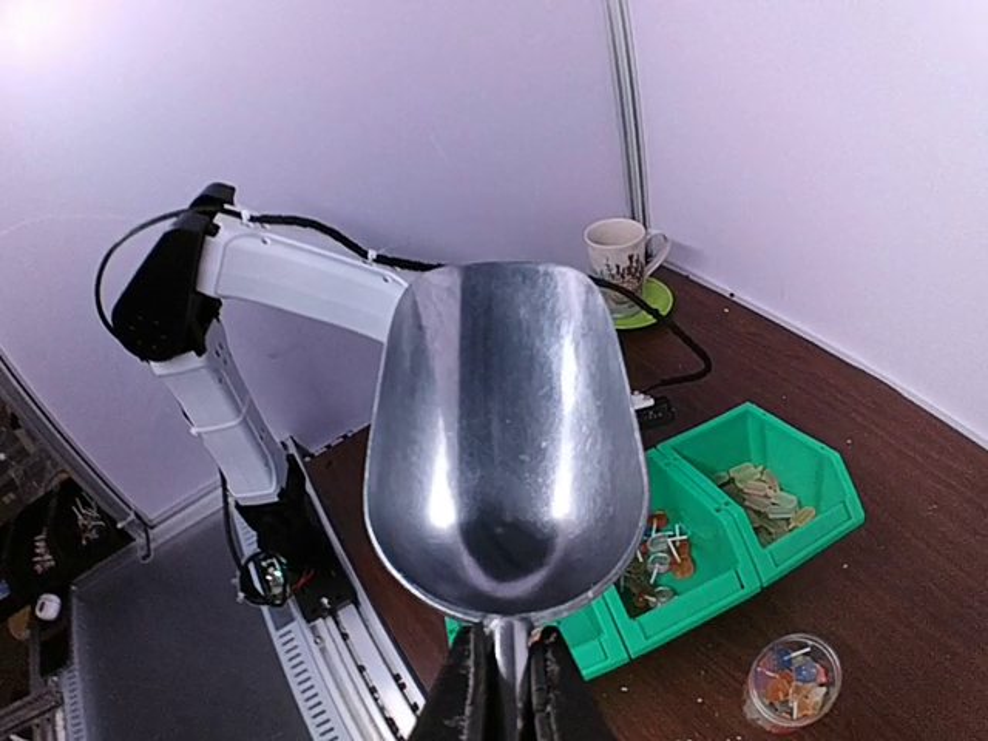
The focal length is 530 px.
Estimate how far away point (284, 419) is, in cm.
75.8
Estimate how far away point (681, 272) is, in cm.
90.6
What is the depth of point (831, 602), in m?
0.425
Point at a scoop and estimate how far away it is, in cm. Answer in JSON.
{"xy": [505, 490], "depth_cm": 11.1}
